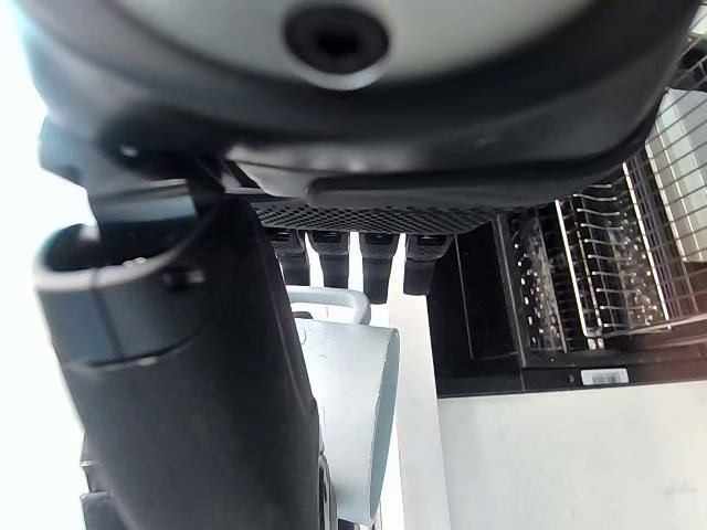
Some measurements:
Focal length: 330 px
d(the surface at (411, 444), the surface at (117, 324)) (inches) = 11.4
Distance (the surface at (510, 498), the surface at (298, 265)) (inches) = 12.7
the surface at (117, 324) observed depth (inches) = 1.9
